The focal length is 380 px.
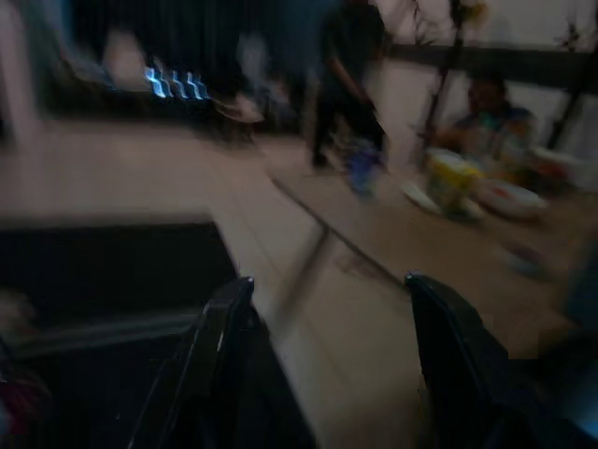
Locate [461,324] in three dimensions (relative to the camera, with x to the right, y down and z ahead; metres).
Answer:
(0.035, 0.022, 0.081)

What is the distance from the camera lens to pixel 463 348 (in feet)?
0.251

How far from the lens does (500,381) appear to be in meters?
0.069

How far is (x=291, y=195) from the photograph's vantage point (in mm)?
840

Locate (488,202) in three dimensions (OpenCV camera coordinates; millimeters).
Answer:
(437, -41, 873)

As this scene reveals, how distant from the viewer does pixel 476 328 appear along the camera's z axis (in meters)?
0.080

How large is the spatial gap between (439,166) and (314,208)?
287 mm

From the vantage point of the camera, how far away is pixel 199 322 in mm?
84

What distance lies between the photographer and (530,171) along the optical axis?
1.022 m

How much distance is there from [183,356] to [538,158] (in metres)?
1.182

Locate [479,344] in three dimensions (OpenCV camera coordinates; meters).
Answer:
(0.037, 0.025, 0.077)

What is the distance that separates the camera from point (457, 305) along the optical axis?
0.087m

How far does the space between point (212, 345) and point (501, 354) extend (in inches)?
2.27

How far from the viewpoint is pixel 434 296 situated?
92 mm

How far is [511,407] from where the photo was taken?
64 millimetres
